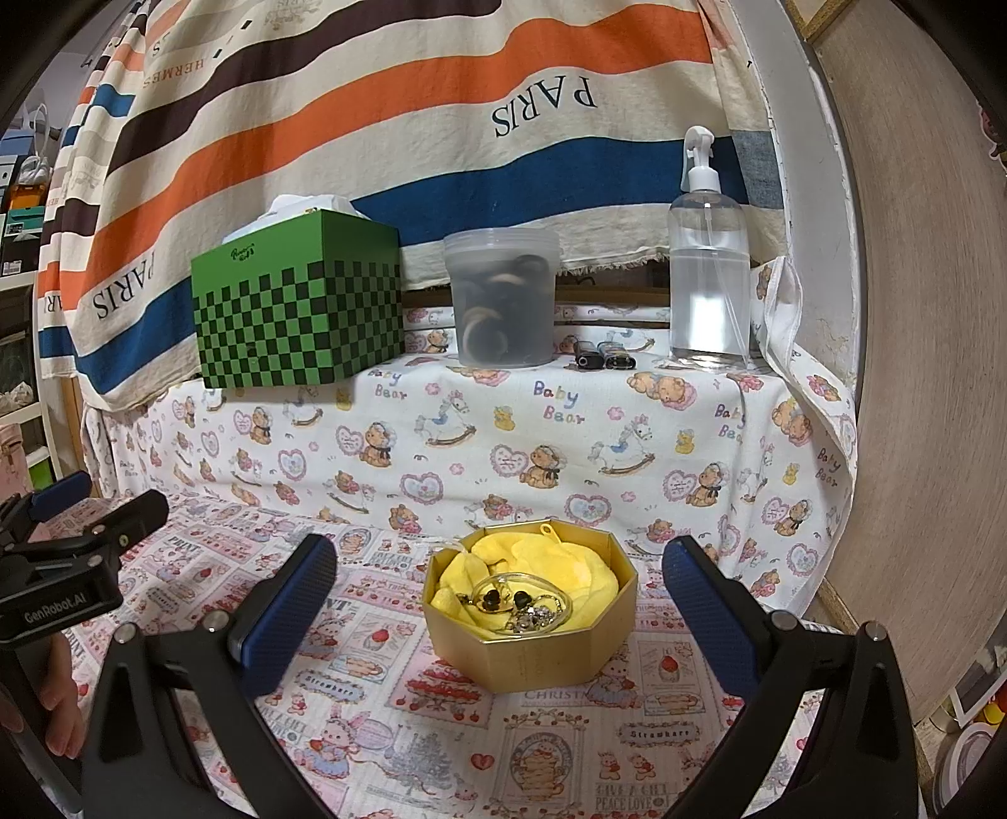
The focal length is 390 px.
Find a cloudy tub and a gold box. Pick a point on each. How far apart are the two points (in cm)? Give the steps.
Cloudy tub: pixel (503, 302), depth ≈ 27.1 cm
Gold box: pixel (528, 655), depth ≈ 15.7 cm
Difference across the image ≈ 19.7 cm
Depth difference = 27.1 - 15.7 = 11.4 cm
Total distance = √(difference across the image² + depth difference²) = √(19.7² + 11.4²) = 22.8 cm
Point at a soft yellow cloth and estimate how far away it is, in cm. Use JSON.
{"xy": [566, 567], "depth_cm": 23.8}
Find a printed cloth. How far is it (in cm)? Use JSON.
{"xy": [389, 712], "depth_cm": 15.0}
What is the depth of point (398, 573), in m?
0.271
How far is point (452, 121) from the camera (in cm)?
28.5
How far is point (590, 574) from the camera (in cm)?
22.7
